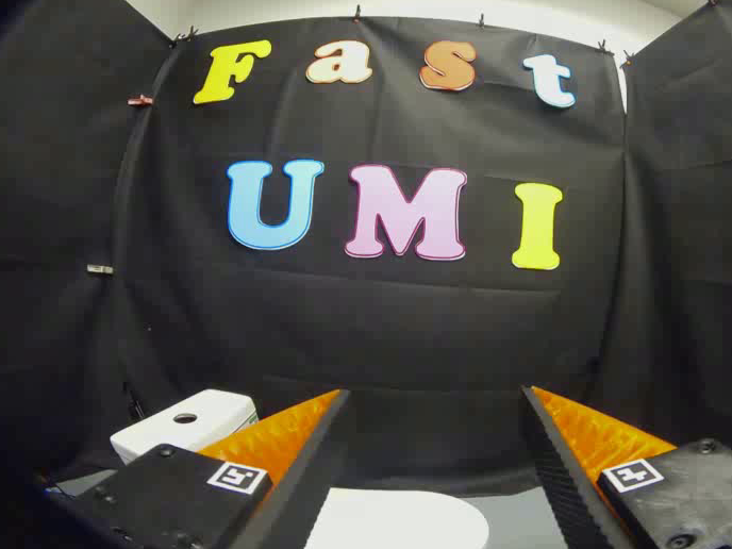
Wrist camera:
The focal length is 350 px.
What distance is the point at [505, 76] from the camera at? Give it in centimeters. Around 96.6 cm.
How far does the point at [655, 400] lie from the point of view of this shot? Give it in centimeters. 71.4 cm.
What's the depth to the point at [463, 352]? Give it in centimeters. Its depth is about 100.3 cm.
